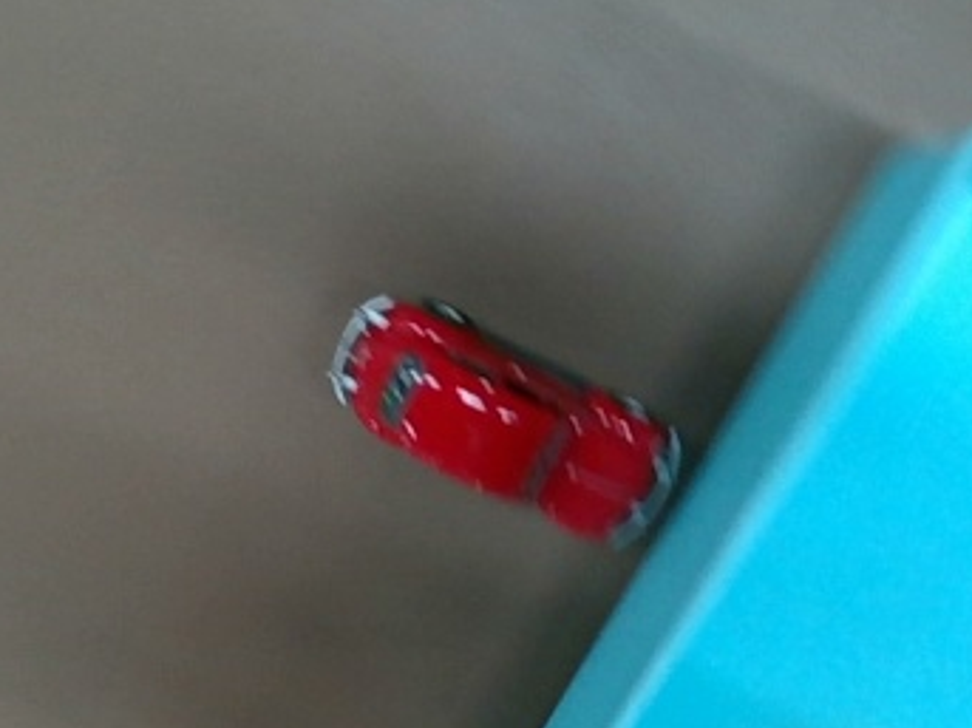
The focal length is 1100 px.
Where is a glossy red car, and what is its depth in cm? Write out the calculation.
Location: (500, 420)
Edges: (345, 336), (662, 500)
Span in the image = sqrt((662 - 345)^2 + (500 - 336)^2) = 357 px
True span: about 11.5 cm
Distance from the camera = focal length * true span / span in the image = 1100 * 11.5 / 357 = 35.4 cm
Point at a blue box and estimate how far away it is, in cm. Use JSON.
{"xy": [962, 661], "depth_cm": 38.4}
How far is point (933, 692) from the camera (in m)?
0.39
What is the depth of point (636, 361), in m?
0.36
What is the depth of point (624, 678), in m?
0.32
